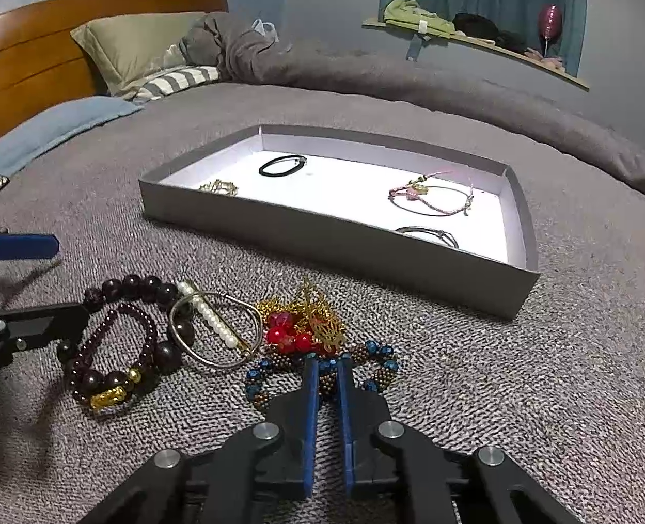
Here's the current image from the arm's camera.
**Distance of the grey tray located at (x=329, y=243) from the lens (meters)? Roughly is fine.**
0.18

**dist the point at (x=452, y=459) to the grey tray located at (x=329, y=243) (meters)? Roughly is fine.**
0.13

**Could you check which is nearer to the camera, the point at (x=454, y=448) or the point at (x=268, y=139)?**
point at (x=454, y=448)

